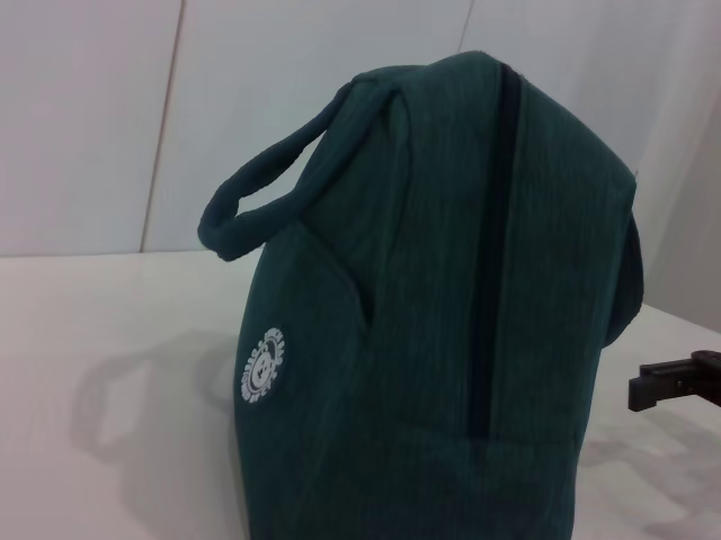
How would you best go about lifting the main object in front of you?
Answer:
Grip the looped strap at its upper left and lift slowly, as the soft fabric may sag.
For pixel column 328, row 18 and the wall at pixel column 91, row 111, which is farther from the camera?
Answer:
Pixel column 328, row 18.
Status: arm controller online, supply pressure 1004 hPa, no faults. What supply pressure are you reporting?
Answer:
The supply pressure is 1004 hPa.
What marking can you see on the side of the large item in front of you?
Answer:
A round white emblem
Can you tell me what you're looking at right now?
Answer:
I see a dark green fabric bag with a looped strap on a white surface, with pale panels behind it.
